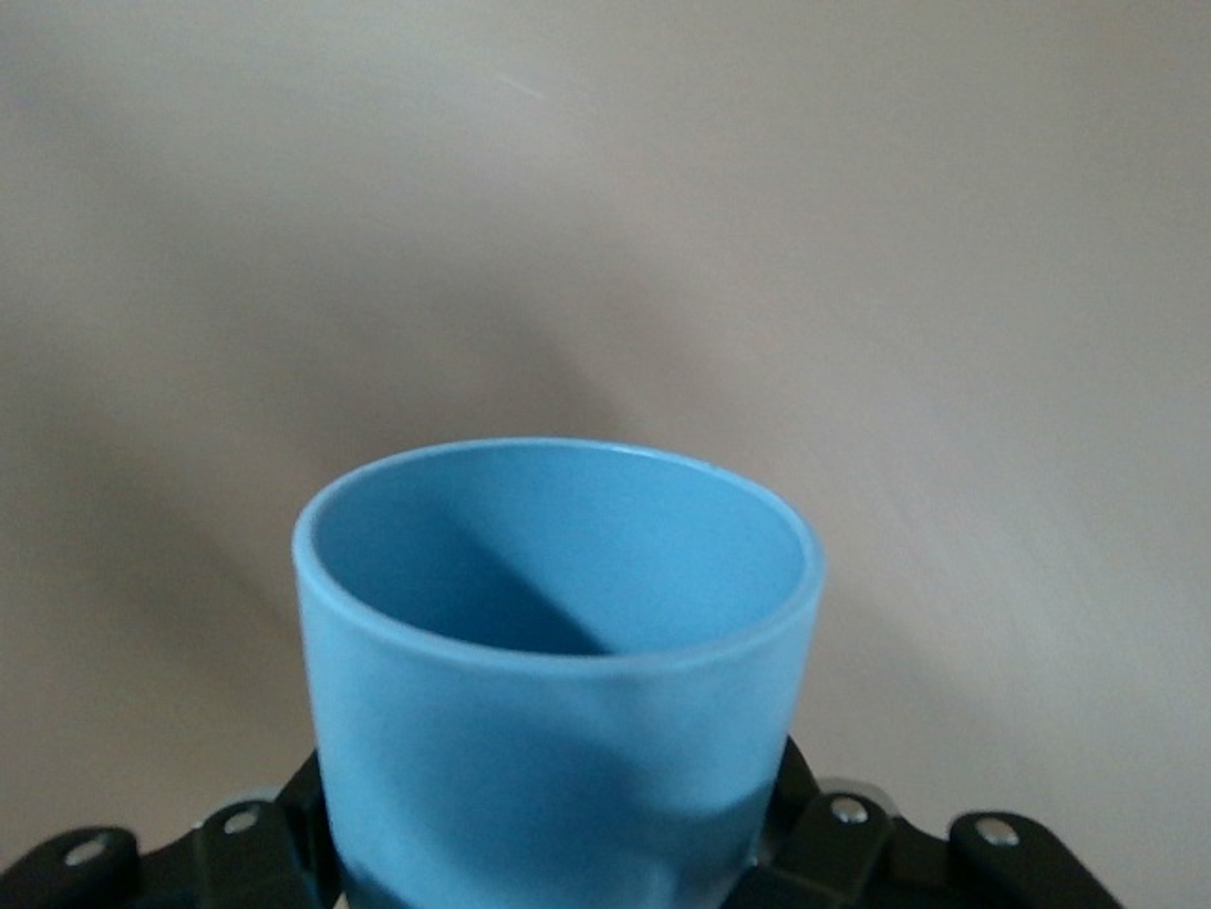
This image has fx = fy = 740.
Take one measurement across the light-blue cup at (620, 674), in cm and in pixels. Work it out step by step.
Real span ≈ 6.9 cm
Edge pixels: (309, 674), (801, 674)
Apparent span = 801 − 309 = 492 px
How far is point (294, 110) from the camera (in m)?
0.27
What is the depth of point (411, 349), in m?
0.27
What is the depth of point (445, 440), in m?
0.27
